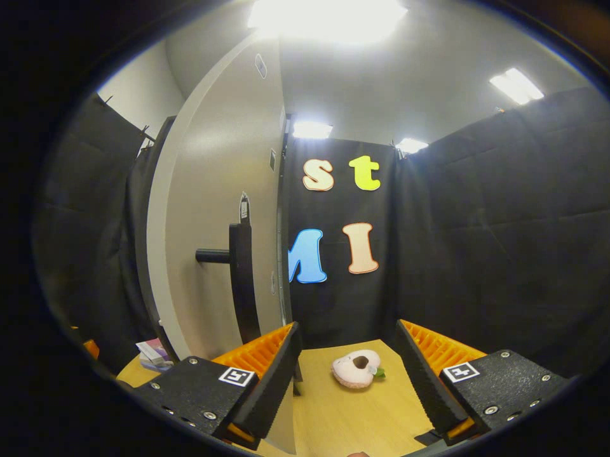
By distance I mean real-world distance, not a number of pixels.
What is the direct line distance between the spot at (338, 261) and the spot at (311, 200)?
around 37.7 centimetres
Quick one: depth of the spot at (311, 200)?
around 104.3 centimetres
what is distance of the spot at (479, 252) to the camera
around 56.5 centimetres
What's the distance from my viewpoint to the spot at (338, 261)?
around 95.3 centimetres
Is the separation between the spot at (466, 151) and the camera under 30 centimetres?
no
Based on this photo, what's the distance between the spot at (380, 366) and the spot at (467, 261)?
around 59.6 centimetres
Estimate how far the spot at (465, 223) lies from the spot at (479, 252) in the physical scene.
around 15.6 centimetres
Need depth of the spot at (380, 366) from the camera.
around 56.4 centimetres
